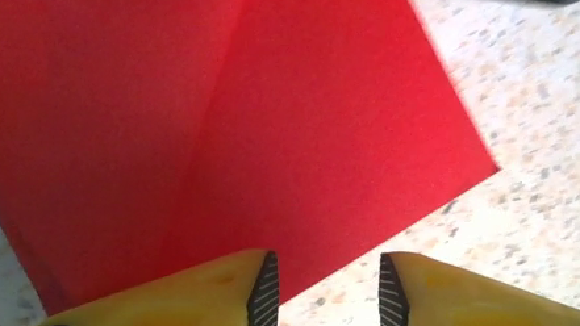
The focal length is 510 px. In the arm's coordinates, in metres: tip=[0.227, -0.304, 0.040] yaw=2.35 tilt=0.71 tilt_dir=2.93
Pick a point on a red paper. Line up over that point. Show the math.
Red paper: pixel (159, 101)
Where the gripper would land: (253, 224)
Error right in the picture ≈ -0.020 m
Error up in the picture ≈ 0.030 m
Picture right, in the arm's axes = (cos(yaw), sin(yaw)) = (cos(2.35), sin(2.35)) = (-0.703, 0.711)
Picture up, in the arm's axes = (-sin(yaw), cos(yaw)) = (-0.711, -0.703)
Move = error right × picture right + error up × picture up = -0.020 × (-0.703, 0.711) + 0.030 × (-0.711, -0.703) = (-0.007, -0.035) m
Target = tip + move = (0.227, -0.304) + (-0.007, -0.035) = (0.220, -0.339) m
Length of the move = √((-0.007)² + (-0.035)²) = 0.036 m
Lined up before the move (within 0.02 m)? 0.036 ≥ 0.02, so no
